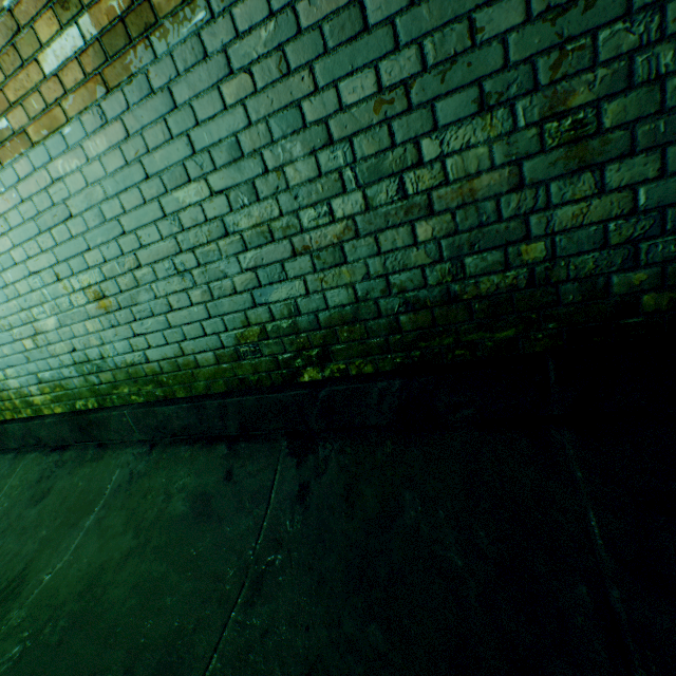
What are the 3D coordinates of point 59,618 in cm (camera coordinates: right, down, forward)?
(-128, 129, 155)

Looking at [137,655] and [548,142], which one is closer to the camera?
[548,142]

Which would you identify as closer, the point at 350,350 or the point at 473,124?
the point at 473,124

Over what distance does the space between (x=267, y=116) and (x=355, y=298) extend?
82 centimetres

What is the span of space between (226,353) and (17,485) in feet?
7.13

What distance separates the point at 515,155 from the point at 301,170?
2.65ft

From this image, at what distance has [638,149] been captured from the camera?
3.49ft

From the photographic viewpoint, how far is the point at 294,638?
1160 millimetres

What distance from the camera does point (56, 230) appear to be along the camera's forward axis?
6.51 ft

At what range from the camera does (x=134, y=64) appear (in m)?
1.45

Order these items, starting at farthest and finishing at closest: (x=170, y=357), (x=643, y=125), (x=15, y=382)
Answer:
(x=15, y=382)
(x=170, y=357)
(x=643, y=125)

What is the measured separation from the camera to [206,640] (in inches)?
49.3

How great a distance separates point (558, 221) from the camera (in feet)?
3.94

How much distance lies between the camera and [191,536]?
1650 millimetres

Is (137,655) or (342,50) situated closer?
(342,50)

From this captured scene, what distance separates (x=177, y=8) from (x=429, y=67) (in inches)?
39.7

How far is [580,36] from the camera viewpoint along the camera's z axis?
1007 millimetres

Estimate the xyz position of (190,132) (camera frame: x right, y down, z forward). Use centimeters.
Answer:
(-65, -91, 149)

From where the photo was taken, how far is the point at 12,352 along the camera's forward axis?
8.69 feet

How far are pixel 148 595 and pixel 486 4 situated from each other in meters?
2.57

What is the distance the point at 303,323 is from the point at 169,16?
134 cm

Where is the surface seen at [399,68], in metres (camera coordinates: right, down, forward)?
(0.21, -0.93, 1.17)

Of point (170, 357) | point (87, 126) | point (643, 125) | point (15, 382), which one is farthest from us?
point (15, 382)
